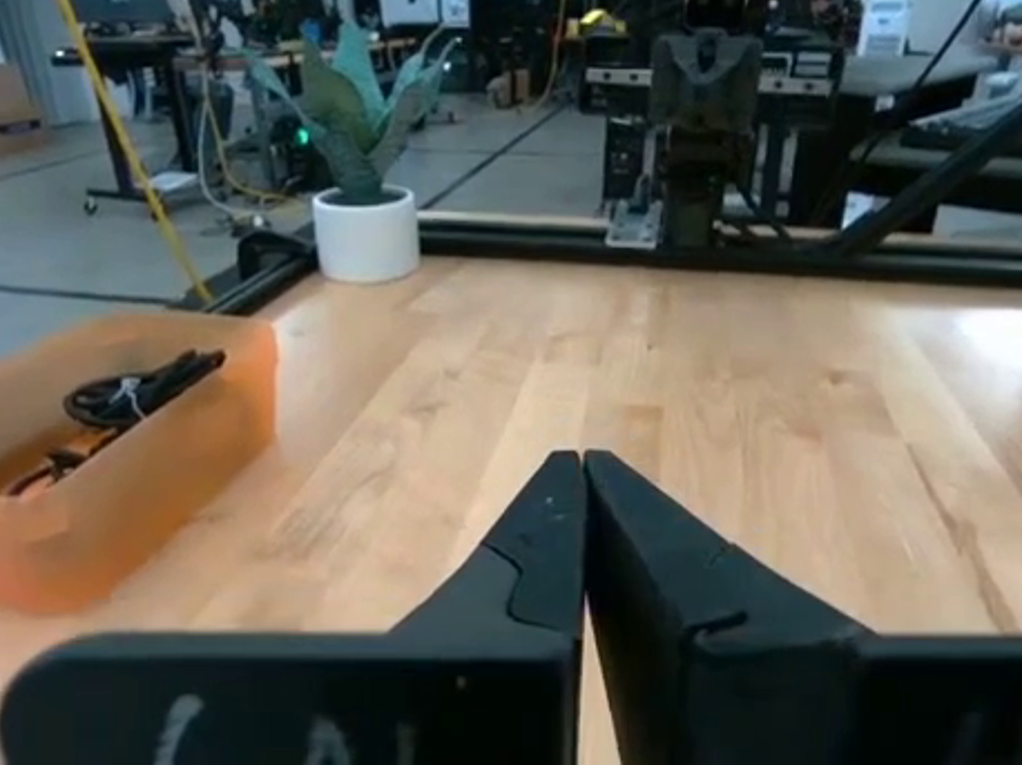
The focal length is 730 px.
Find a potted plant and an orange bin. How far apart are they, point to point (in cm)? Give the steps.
Potted plant: pixel (358, 119), depth ≈ 64.8 cm
Orange bin: pixel (36, 552), depth ≈ 28.9 cm
Difference in the image plane ≈ 30.5 cm
Depth difference = 64.8 - 28.9 = 35.9 cm
Distance = √(difference in the image plane² + depth difference²) = √(30.5² + 35.9²) = 47.1 cm
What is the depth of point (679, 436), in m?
0.44
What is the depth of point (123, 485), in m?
0.32
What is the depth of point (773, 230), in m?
0.78
